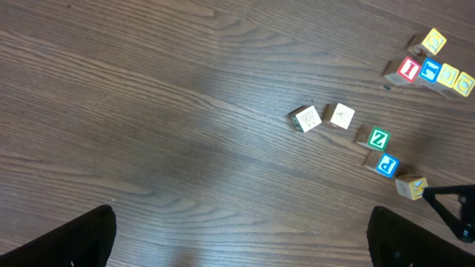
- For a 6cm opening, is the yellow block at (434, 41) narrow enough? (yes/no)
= Yes
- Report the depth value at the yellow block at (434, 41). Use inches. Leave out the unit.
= 14.1
